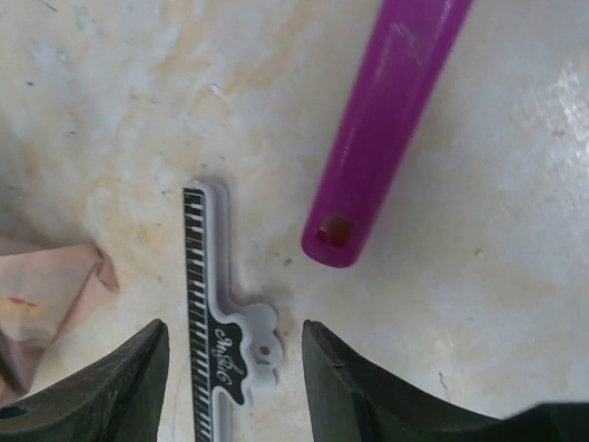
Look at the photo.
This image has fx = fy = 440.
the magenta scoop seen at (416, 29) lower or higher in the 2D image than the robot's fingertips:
higher
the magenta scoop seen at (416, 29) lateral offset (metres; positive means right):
+0.047
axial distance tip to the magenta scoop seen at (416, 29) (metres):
0.039
